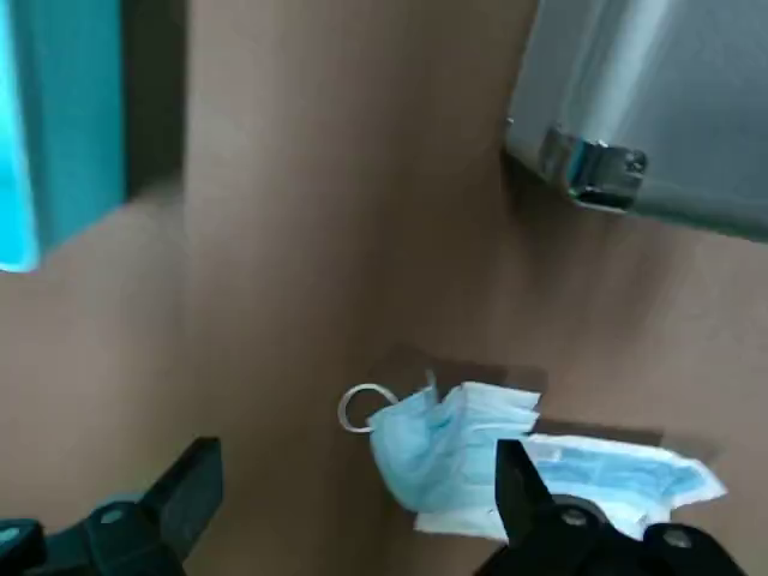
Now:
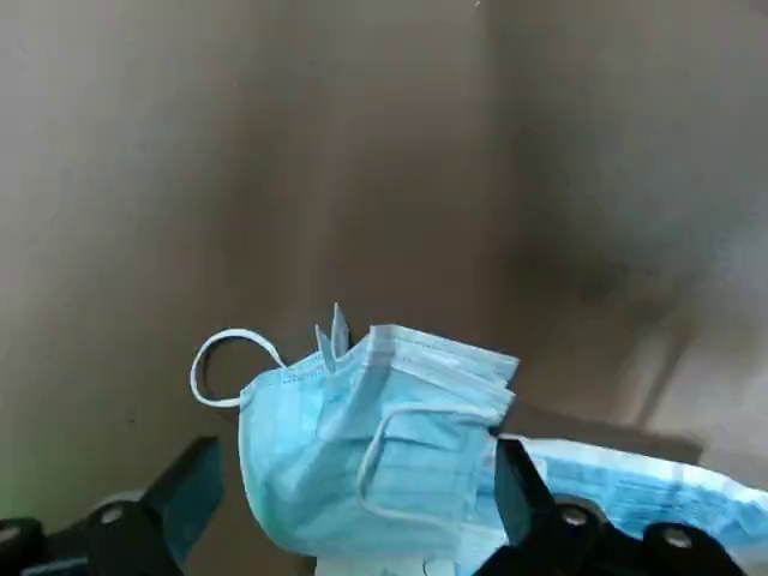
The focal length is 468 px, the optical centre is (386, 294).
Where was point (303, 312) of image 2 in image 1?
[408, 373]
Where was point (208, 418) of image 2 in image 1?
[350, 436]
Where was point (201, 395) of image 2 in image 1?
[346, 425]
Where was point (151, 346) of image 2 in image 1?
[315, 397]
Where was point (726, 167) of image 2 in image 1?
[658, 279]
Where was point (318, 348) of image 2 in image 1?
[418, 393]
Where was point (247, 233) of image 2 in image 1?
[375, 333]
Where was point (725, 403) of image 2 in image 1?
[671, 408]
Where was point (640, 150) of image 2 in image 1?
[606, 274]
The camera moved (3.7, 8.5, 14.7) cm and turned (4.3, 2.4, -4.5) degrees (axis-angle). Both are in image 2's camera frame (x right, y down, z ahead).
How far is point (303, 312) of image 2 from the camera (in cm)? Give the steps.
In image 1: (408, 373)
Lens distortion: small
With the camera's turn undone = (408, 373) rotated by (-4.3, -2.4, 4.5) degrees = (381, 410)
Parallax in y = 410 - 312 = 98 px
Pixels from centre = 410 - 294 = 116 px
Depth = (focal length * move down - pixels from centre * move ahead) / parallax = (468 * 8.5 - 116 * 14.7) / 98 = (3978 - 1705.2) / 98 = 2272.8 / 98 = 23.2 cm
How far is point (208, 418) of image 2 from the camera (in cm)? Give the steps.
In image 1: (350, 436)
Lens distortion: small
With the camera's turn undone = (350, 436) rotated by (-4.3, -2.4, 4.5) degrees = (316, 472)
Parallax in x = 316 - 208 = 108 px
Pixels from centre = 316 - 386 = -70 px
Depth = (focal length * move right - pixels from centre * move ahead) / parallax = (468 * 3.7 - (-70) * 14.7) / 108 = (1731.6 - (-1029)) / 108 = 2760.6 / 108 = 25.6 cm
